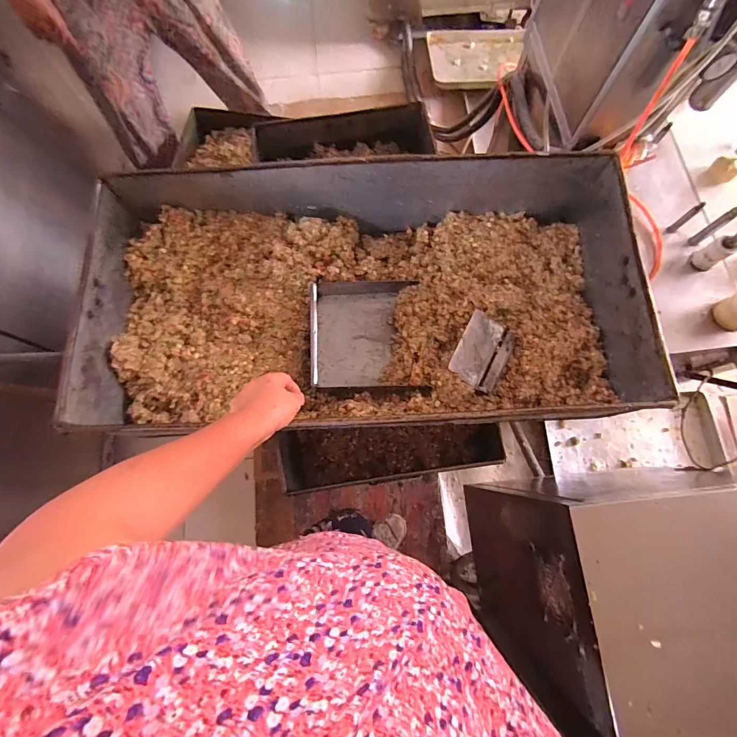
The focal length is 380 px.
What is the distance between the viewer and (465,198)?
749mm

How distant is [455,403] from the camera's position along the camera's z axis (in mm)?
663

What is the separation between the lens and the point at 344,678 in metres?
0.183

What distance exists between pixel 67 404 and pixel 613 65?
1.151m

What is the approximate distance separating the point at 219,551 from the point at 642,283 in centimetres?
66.1

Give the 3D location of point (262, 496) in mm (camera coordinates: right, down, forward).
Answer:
(-417, 503, 1499)

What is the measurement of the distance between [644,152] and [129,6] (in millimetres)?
1504

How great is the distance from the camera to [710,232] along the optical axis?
2.679 ft

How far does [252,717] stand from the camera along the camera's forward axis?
0.154 m

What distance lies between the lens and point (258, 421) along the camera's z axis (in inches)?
19.15

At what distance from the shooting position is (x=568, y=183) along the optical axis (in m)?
0.699

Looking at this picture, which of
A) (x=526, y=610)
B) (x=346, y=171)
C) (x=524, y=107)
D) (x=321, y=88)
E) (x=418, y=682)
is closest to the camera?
(x=418, y=682)

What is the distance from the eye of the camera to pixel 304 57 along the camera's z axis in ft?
7.091

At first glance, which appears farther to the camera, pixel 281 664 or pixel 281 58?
pixel 281 58

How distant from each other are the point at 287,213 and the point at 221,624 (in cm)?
74.2

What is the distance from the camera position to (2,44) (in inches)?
48.09

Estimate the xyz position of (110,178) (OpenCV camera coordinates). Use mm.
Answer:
(-454, -333, 674)

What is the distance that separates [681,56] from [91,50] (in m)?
1.527

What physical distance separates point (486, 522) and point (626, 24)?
3.726 ft

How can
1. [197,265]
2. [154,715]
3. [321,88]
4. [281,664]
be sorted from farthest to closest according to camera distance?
[321,88] > [197,265] > [281,664] > [154,715]

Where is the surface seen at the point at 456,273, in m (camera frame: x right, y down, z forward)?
(0.171, -0.184, 0.738)

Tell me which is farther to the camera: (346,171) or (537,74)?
(537,74)

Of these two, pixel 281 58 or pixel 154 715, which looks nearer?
pixel 154 715
